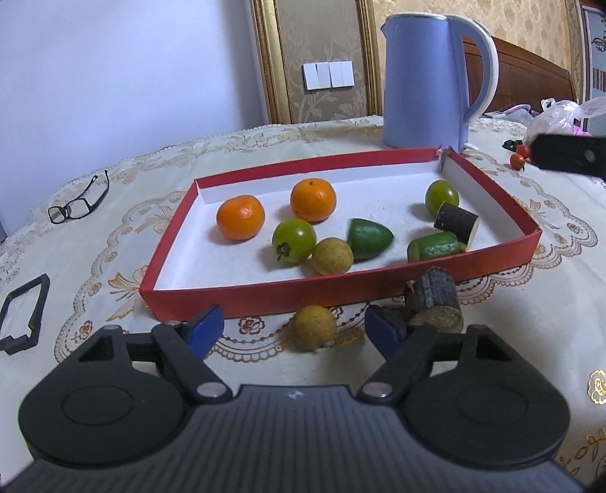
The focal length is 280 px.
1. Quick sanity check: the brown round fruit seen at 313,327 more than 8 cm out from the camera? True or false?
True.
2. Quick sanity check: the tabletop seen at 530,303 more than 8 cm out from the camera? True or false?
True.
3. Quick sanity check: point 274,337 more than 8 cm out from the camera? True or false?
True.
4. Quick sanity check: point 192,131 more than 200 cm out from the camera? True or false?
False.
